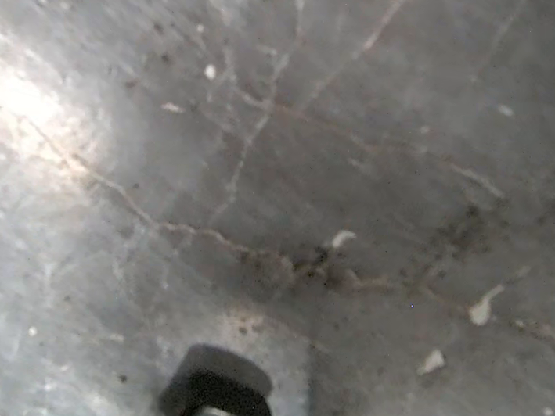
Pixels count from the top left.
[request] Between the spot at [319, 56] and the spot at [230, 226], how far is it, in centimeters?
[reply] 2.9 cm
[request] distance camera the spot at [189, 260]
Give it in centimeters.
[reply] 8.8 cm
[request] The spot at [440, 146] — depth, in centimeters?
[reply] 8.1 cm
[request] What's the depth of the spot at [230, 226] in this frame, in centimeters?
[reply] 8.5 cm
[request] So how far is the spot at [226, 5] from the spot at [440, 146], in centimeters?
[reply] 3.7 cm
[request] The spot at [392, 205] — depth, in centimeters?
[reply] 8.5 cm
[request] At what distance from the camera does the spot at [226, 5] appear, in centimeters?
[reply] 6.9 cm
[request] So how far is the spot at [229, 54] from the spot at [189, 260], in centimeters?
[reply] 3.3 cm
